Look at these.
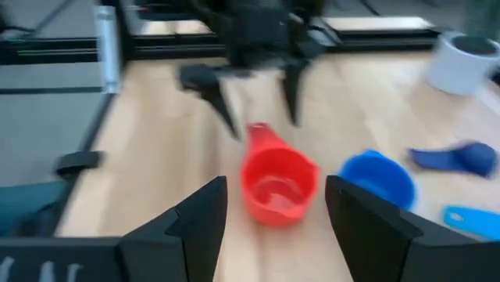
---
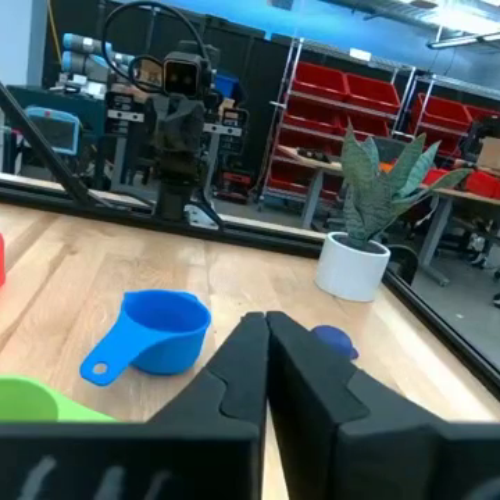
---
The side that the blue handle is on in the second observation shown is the left.
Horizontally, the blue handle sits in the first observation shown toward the right.
